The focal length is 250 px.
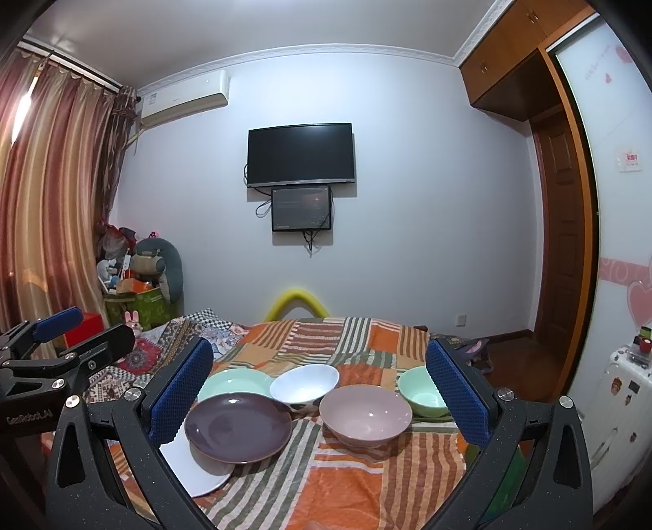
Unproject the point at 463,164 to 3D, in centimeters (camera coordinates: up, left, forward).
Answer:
(80.2, -109.6, 155.3)

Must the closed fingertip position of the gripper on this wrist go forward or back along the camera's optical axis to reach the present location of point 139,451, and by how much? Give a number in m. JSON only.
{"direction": "back", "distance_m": 0.089}

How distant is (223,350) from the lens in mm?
908

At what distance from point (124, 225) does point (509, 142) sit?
135.41 inches

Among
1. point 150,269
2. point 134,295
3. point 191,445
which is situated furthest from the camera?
point 150,269

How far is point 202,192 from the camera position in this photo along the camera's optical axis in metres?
1.662

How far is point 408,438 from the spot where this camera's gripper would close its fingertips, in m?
0.348

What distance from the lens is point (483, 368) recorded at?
1328 millimetres

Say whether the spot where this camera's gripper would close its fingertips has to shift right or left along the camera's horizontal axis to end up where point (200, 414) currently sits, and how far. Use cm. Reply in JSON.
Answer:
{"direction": "left", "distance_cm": 21.8}

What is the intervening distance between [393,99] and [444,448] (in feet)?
6.620

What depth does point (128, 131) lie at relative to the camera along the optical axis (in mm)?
1559

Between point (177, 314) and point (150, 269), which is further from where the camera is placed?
point (177, 314)

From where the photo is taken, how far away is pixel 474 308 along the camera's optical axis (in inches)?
67.33

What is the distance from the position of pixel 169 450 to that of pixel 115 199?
2.301m

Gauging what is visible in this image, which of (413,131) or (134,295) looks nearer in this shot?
(134,295)

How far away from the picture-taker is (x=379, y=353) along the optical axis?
0.715 m

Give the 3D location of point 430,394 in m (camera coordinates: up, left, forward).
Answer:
(-0.255, -0.229, 0.438)

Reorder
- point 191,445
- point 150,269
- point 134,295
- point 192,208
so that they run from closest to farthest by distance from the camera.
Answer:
point 191,445, point 134,295, point 150,269, point 192,208

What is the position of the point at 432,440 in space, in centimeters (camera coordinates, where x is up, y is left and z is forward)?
(-27.8, -18.6, 31.4)

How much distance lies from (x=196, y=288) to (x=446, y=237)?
188.5cm

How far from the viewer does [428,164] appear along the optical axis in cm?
156.9

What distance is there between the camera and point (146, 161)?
5.382 ft

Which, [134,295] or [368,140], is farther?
[368,140]

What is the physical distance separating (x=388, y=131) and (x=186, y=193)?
1.563 m

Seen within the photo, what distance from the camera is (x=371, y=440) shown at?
290mm

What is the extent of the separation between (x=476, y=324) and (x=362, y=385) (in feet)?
5.822

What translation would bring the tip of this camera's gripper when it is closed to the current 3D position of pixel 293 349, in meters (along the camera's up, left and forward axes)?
(-0.238, 0.092, 0.725)
